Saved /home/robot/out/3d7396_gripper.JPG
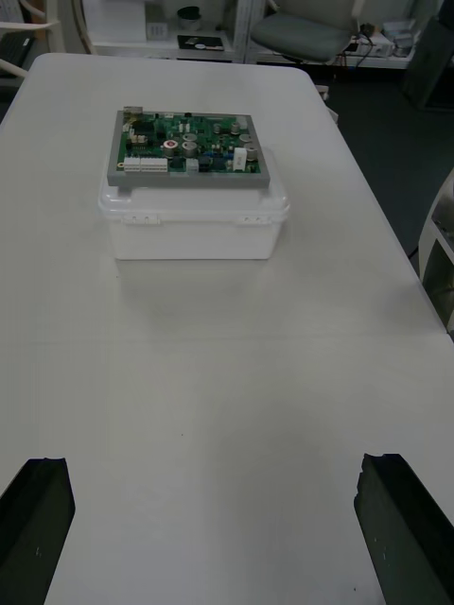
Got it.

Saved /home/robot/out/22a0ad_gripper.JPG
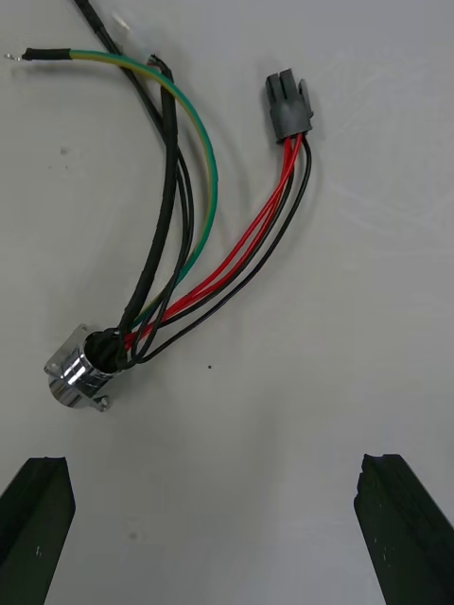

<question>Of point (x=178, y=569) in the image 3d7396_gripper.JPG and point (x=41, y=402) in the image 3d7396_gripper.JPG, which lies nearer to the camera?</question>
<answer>Point (x=178, y=569) in the image 3d7396_gripper.JPG</answer>
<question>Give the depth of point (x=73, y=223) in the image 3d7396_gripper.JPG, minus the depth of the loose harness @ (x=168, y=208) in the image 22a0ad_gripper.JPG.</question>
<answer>0.431 meters</answer>
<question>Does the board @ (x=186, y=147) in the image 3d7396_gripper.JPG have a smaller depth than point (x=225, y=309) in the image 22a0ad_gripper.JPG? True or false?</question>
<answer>False</answer>
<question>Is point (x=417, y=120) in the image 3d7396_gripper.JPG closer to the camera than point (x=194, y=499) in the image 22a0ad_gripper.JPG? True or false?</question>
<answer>False</answer>
